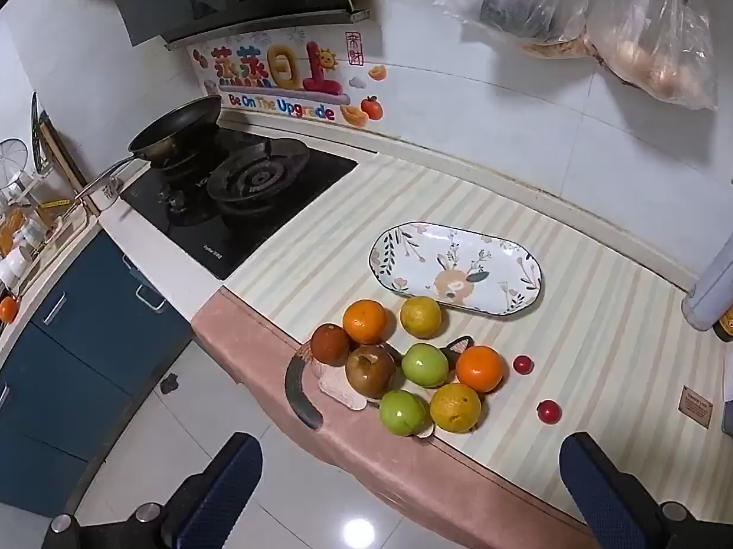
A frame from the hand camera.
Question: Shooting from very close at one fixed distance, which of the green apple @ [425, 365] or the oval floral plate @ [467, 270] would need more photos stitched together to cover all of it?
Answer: The oval floral plate.

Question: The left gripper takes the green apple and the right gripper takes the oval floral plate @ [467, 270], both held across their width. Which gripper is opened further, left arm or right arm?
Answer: Right arm.

